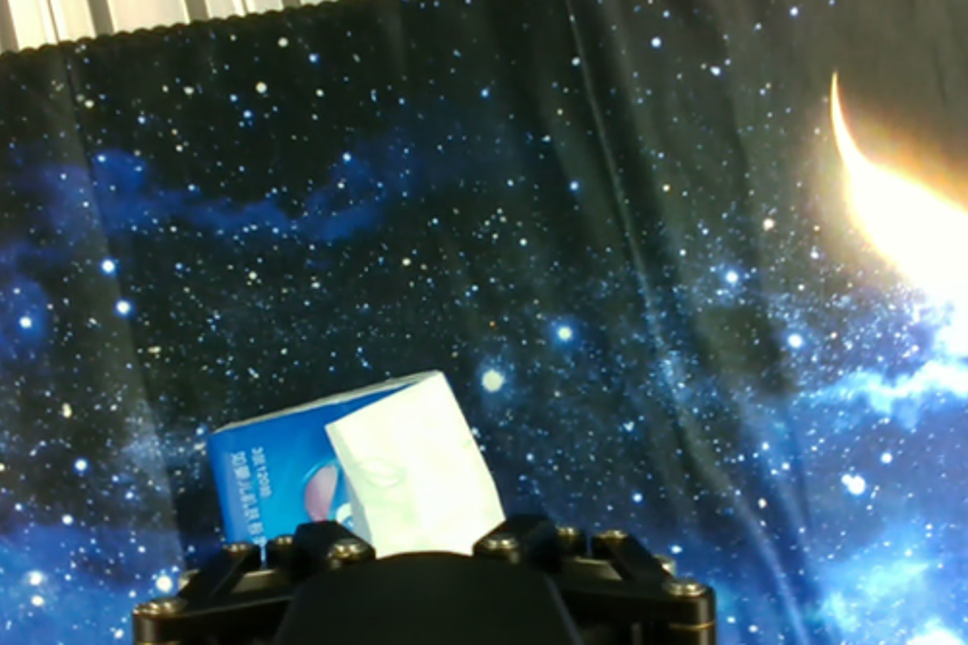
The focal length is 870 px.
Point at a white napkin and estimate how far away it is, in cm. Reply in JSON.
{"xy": [424, 498], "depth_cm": 31.1}
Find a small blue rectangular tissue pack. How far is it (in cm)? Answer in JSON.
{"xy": [281, 489], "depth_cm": 31.9}
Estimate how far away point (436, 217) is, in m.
0.378
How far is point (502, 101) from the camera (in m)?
0.384
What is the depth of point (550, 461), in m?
0.376
